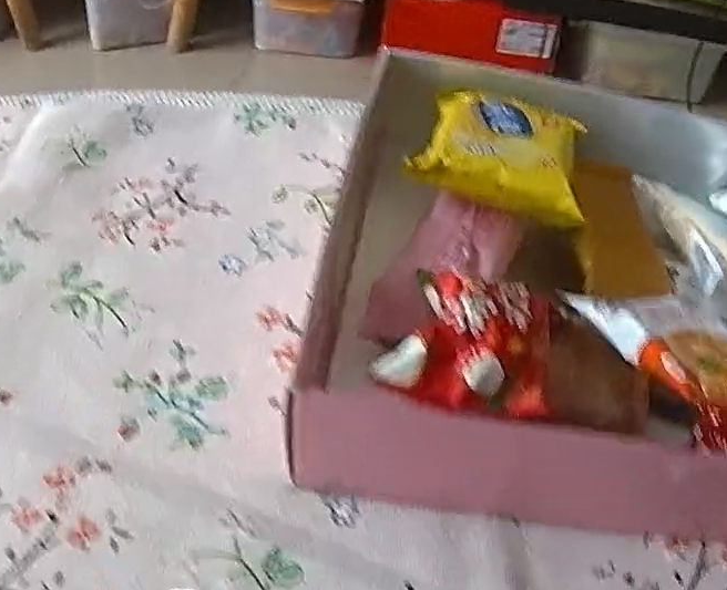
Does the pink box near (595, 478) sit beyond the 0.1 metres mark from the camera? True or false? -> True
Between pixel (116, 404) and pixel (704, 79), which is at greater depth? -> pixel (704, 79)
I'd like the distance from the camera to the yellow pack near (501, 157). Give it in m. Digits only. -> 0.285
